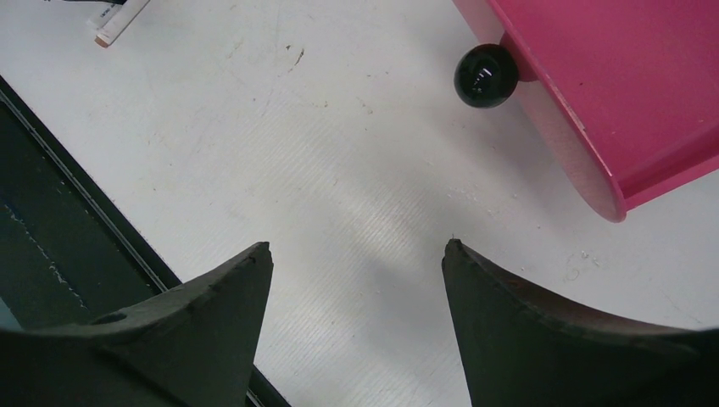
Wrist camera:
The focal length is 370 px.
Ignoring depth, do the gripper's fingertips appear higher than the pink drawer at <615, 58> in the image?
No
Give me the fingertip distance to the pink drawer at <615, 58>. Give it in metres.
0.164 metres
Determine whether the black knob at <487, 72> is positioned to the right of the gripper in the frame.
Yes
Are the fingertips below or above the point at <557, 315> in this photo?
Above
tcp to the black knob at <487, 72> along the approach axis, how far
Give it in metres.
0.076 metres
